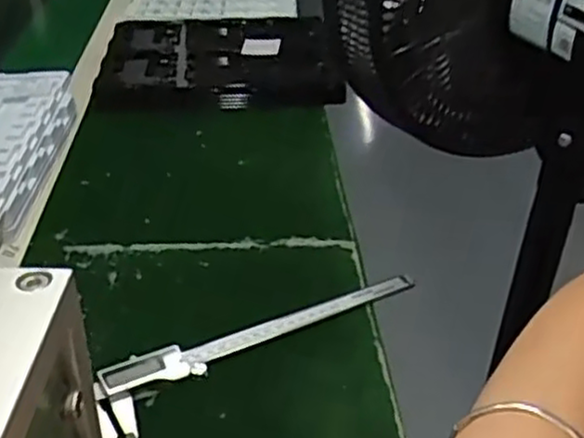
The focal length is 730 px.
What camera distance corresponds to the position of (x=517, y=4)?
583mm

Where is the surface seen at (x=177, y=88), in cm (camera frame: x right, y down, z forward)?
(-14.1, -16.0, 90.5)

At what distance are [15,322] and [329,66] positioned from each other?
0.83 m

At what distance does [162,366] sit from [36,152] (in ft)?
1.08

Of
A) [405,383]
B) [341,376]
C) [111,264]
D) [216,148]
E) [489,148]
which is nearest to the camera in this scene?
[341,376]

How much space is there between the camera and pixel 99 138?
792 millimetres

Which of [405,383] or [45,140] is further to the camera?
[405,383]

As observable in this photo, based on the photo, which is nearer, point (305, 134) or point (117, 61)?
point (305, 134)

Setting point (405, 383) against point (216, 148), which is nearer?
point (216, 148)

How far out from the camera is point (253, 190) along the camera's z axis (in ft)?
2.42

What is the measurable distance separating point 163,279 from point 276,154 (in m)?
0.25

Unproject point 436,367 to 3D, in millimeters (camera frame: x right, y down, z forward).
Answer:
(239, 245, 1219)

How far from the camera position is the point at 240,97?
0.91m

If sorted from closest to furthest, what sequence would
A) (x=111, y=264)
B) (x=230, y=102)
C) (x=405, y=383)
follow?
(x=111, y=264) < (x=230, y=102) < (x=405, y=383)

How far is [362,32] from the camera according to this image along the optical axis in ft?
1.94

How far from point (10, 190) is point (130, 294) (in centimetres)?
16.7

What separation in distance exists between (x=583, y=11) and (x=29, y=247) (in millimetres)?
482

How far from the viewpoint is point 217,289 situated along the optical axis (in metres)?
0.61

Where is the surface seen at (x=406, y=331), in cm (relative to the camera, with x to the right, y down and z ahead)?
(18.5, 18.3, 119.5)

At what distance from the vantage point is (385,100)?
0.66m

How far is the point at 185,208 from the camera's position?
2.272 feet

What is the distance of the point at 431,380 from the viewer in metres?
1.23

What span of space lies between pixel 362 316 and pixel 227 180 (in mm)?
252
